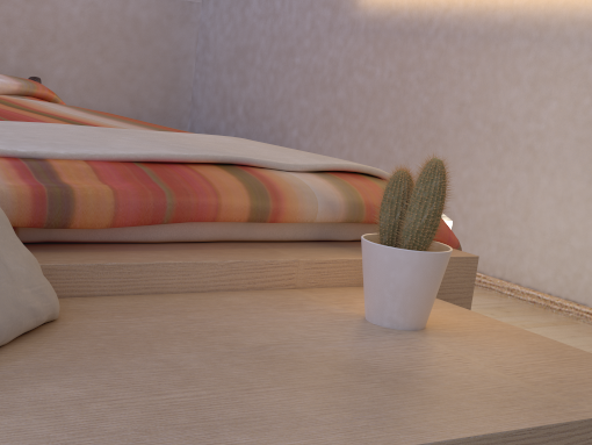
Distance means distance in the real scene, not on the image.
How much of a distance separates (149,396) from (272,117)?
139 inches

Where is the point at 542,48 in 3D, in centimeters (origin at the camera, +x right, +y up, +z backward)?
(80, 57, -348)

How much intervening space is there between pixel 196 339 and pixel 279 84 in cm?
326

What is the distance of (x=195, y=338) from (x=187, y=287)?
0.89 ft

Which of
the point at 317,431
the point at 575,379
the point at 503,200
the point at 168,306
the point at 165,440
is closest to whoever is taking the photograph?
the point at 165,440

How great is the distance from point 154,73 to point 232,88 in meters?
0.42

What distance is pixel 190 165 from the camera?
6.27 feet

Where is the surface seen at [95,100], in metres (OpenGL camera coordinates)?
(-0.95, 0.58, -4.84)

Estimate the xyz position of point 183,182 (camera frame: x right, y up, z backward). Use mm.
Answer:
(-197, 69, -1802)

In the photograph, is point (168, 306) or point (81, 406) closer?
point (81, 406)

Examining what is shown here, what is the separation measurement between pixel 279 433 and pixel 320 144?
10.8ft

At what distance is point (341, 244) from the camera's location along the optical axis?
2.04 metres

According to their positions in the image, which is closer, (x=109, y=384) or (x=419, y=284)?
(x=109, y=384)

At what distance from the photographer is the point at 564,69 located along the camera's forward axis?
11.2 feet

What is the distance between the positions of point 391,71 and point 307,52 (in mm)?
539

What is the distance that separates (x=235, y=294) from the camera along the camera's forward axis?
173 cm

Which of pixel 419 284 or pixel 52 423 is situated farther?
pixel 419 284

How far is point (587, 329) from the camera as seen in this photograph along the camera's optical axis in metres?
3.23

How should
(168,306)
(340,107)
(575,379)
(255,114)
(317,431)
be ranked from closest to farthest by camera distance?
(317,431) < (575,379) < (168,306) < (340,107) < (255,114)

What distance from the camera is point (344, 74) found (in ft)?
13.9

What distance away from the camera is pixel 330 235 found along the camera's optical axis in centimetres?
204

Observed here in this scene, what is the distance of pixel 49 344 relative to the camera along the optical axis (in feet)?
4.30

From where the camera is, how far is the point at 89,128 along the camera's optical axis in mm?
2212
